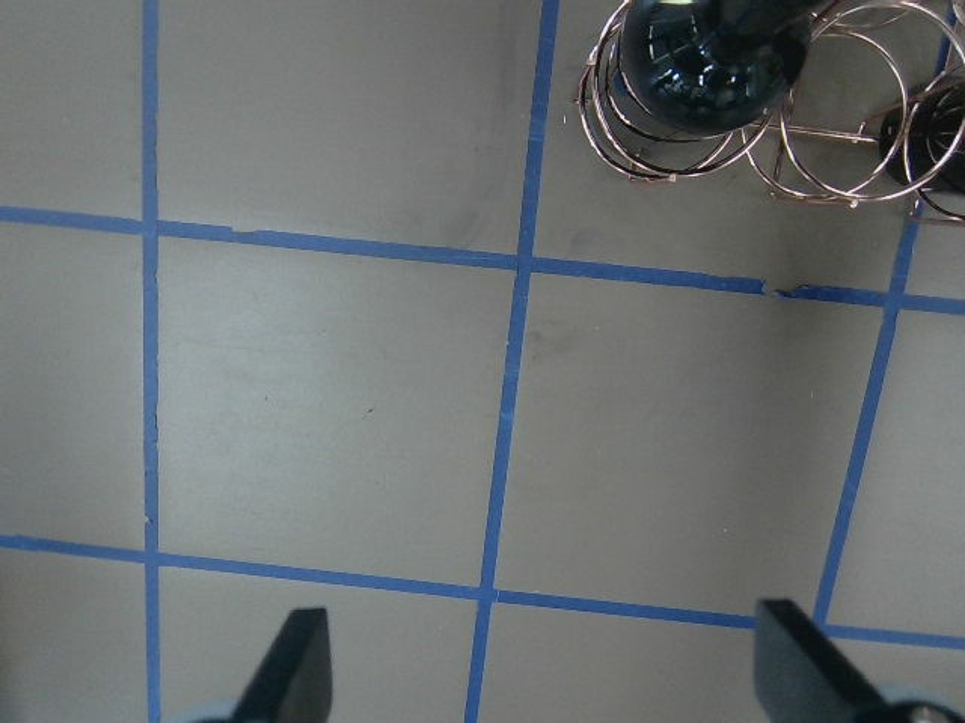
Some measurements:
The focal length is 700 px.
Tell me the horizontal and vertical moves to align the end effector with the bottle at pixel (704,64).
6.8 centimetres to the right / 15.9 centimetres up
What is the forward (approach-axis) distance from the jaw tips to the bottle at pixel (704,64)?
11.0 centimetres
